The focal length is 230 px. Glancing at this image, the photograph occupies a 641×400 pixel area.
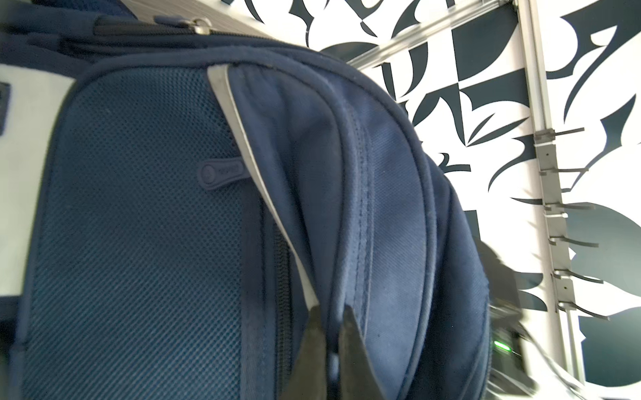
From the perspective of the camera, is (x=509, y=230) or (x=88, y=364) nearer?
(x=88, y=364)

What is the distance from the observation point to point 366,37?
1.978 ft

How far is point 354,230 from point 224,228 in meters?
0.054

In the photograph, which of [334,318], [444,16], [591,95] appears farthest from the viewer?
[444,16]

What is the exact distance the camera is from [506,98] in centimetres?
53.5

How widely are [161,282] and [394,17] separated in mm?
690

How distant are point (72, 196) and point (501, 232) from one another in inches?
30.46

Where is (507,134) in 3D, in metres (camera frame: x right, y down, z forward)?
(0.469, -0.153, 0.547)

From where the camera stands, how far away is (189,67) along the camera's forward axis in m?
0.099

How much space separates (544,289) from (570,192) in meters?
0.238

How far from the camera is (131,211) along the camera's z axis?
10.0 centimetres

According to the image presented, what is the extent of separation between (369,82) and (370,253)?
7.0cm

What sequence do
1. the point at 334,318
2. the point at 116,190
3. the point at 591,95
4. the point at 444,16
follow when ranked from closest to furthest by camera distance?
the point at 334,318, the point at 116,190, the point at 591,95, the point at 444,16

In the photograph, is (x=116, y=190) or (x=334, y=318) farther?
(x=116, y=190)

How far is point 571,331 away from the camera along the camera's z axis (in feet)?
1.748

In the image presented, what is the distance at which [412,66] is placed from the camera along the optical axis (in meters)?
0.643

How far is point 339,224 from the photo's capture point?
84mm

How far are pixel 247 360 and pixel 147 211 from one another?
7.1 centimetres

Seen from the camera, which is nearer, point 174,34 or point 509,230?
point 174,34

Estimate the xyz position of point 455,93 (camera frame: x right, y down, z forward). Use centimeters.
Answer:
(36.9, -27.2, 59.4)

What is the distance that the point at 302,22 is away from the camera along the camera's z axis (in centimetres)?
49.5

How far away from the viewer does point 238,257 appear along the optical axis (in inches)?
3.81

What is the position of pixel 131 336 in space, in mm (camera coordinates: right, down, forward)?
(-75, 50, 94)
